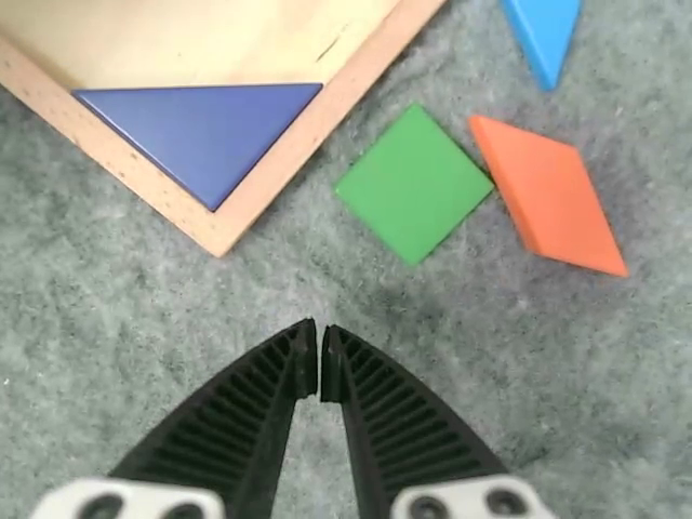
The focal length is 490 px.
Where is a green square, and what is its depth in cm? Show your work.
Pixel: (413, 184)
Edge pixels: (371, 227), (456, 143)
Span in the image = sqrt((456 - 371)**2 + (227 - 143)**2) = 120 px
Actual span ~ 3.6 cm
Depth = focal length * actual span / span in the image = 490 * 3.6 / 120 = 14.7 cm
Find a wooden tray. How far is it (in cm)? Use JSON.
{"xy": [293, 146], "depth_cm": 14.3}
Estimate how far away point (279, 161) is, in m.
0.143
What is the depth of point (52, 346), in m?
0.151
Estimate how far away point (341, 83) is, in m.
0.142
